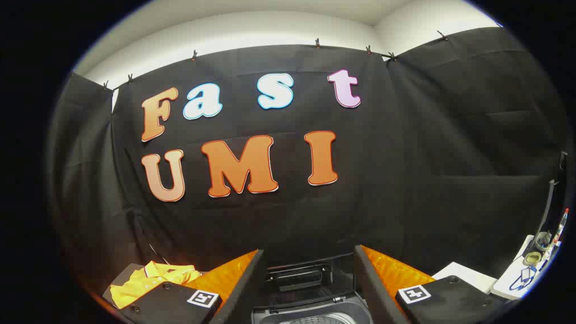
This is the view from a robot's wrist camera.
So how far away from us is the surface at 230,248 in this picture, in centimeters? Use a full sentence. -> From the lens, the surface at 230,248 is about 92.5 centimeters away.
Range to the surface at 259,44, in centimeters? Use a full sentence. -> The surface at 259,44 appears at a camera distance of 95.0 centimeters.
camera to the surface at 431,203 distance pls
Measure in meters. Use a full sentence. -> In camera coordinates, the surface at 431,203 has a depth of 0.782 meters.
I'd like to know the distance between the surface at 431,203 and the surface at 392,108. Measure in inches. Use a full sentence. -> The distance of the surface at 431,203 from the surface at 392,108 is about 27.1 inches.
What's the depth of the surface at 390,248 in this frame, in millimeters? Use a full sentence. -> Along the camera's viewing axis, the surface at 390,248 is 924 millimeters out.
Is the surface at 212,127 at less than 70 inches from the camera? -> yes
